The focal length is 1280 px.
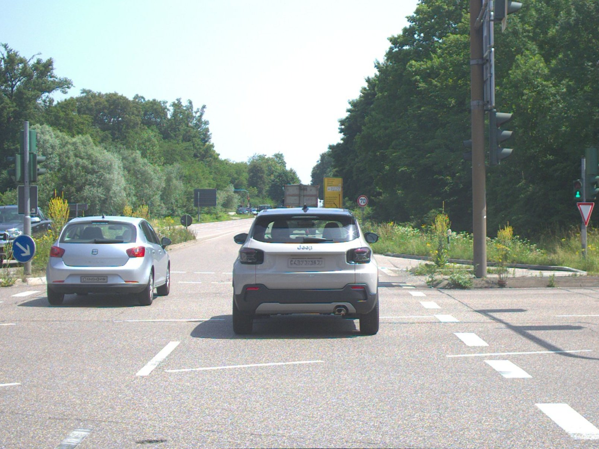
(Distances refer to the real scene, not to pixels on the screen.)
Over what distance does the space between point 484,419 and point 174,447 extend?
89.7 inches

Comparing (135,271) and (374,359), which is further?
(135,271)

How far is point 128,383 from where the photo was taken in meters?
11.2

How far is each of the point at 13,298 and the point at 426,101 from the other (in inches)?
1909

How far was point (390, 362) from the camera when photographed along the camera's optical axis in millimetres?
12644

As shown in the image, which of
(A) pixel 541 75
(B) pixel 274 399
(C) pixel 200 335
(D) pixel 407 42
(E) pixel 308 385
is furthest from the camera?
(D) pixel 407 42

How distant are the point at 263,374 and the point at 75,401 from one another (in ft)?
6.83

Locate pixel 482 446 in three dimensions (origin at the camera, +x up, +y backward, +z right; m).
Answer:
(-1.42, -8.20, 1.17)

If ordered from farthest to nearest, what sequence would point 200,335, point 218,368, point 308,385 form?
point 200,335 → point 218,368 → point 308,385

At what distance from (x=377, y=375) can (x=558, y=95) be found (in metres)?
42.4

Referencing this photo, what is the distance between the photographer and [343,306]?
47.6 feet

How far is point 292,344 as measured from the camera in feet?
47.8

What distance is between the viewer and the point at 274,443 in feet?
27.3

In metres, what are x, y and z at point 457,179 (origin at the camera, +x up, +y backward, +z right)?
(2.26, -63.82, 7.88)

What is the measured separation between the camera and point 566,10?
181 ft

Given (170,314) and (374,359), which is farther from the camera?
(170,314)

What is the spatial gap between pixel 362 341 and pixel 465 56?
46.1 meters

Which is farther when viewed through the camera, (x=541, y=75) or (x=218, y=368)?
(x=541, y=75)

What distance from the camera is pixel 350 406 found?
9.94 meters

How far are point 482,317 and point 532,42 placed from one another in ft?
124

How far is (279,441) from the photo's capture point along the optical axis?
8.40 metres

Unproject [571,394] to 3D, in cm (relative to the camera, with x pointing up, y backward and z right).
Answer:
(-137, -1039, 221)

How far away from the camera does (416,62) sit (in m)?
70.5
